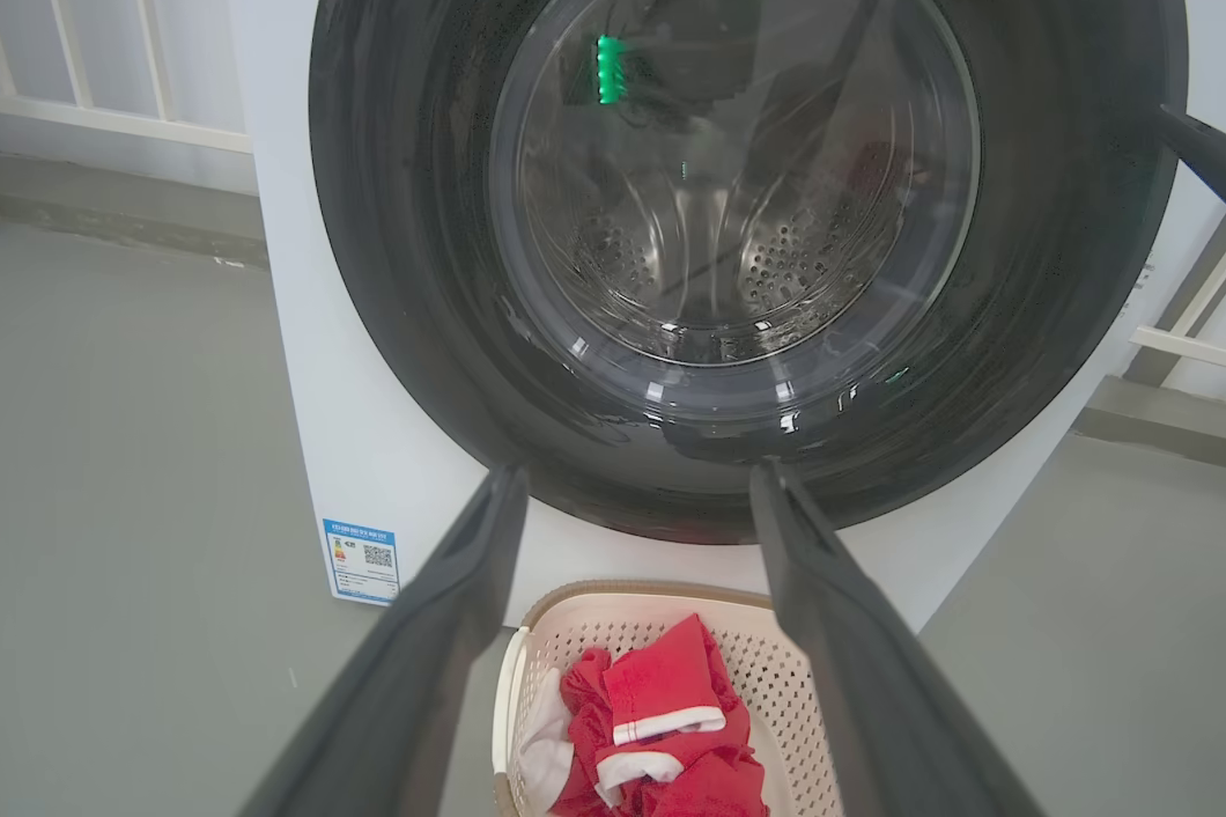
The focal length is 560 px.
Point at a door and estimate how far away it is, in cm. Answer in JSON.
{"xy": [383, 216], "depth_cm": 33.9}
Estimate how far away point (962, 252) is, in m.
0.353
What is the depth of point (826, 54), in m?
0.326
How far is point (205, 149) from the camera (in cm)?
121.0
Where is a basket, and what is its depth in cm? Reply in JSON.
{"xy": [614, 590], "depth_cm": 52.3}
